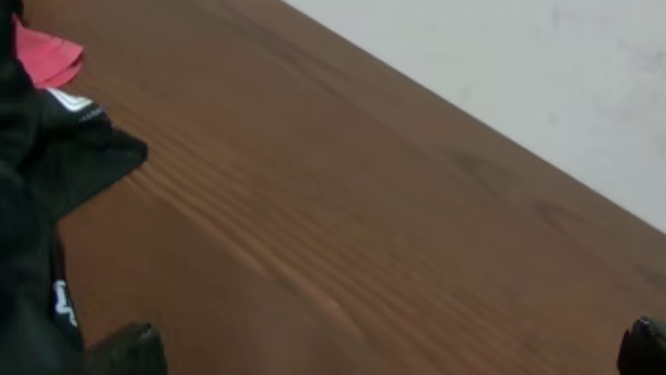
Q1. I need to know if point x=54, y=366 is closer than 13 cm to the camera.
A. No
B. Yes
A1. A

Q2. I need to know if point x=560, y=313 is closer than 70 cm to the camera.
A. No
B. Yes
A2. B

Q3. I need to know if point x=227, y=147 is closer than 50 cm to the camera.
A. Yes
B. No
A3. A

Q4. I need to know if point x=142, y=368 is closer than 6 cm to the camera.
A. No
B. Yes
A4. A

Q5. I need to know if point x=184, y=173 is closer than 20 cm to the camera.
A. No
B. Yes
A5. A

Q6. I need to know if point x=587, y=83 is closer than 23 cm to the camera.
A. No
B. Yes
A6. A

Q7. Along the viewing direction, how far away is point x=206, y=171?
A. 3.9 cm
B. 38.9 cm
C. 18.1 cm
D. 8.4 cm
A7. B

